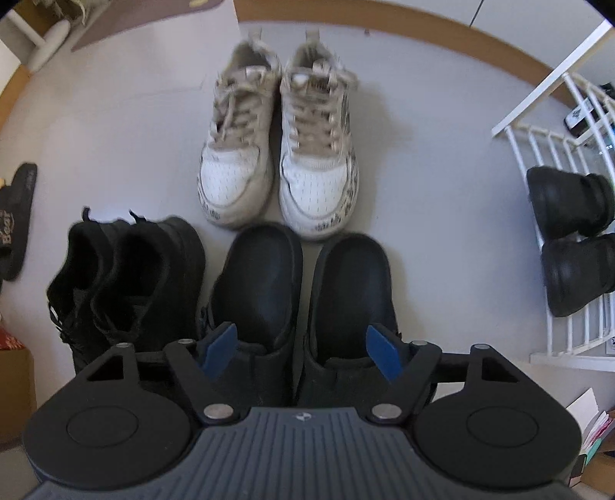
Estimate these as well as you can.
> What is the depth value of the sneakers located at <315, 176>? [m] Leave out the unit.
0.338
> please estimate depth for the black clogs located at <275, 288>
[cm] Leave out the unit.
34.1
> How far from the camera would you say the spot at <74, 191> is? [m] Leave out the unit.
0.402
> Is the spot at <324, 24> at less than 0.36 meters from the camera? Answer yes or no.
no
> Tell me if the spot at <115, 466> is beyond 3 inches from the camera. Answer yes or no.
no
